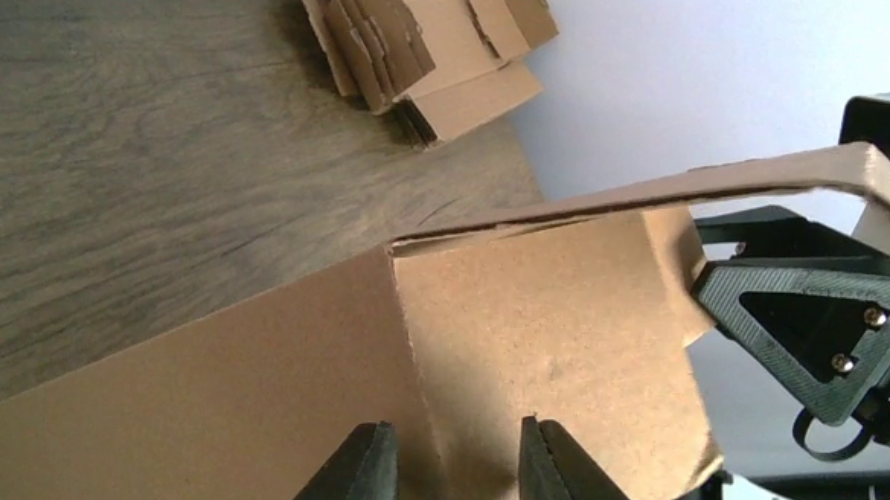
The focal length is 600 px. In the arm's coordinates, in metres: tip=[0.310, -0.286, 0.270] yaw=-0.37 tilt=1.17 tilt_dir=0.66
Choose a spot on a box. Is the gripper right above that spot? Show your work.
Box: at (136, 470)
Where the gripper would land: (429, 459)
Error right in the picture: about -0.003 m
Error up in the picture: about 0.006 m
Picture right, in the arm's axes = (cos(yaw), sin(yaw)) = (cos(-0.37), sin(-0.37)) = (0.932, -0.362)
Picture up, in the arm's axes = (-sin(yaw), cos(yaw)) = (0.362, 0.932)
Move = error right * picture right + error up * picture up = -0.003 * (0.932, -0.362) + 0.006 * (0.362, 0.932) = (-0.001, 0.007) m
Target = tip + move = (0.310, -0.286) + (-0.001, 0.007) = (0.309, -0.279) m
Length of the move = sqrt((-0.001)^2 + 0.007^2) = 0.007 m
Lined up (within 0.02 m)? 0.007 < 0.02, so yes
